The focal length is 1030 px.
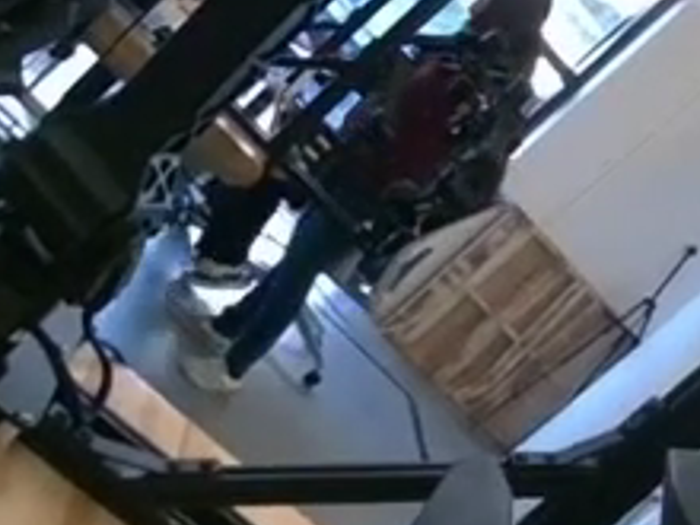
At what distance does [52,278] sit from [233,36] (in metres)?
0.177

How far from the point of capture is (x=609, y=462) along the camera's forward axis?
2.120 ft

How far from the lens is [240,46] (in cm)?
56.1

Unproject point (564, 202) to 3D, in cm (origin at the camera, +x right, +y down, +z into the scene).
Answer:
(97.4, -27.1, 459.7)

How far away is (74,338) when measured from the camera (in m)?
0.702

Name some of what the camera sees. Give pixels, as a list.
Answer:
- person (447, 71)

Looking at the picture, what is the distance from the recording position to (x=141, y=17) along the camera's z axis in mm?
1864

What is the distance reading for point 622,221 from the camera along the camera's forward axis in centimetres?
458.7

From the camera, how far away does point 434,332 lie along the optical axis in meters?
4.876

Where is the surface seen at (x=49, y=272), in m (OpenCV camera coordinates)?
(-0.170, 0.007, 0.616)

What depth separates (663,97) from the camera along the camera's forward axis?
447.0cm

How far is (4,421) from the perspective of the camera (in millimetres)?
621
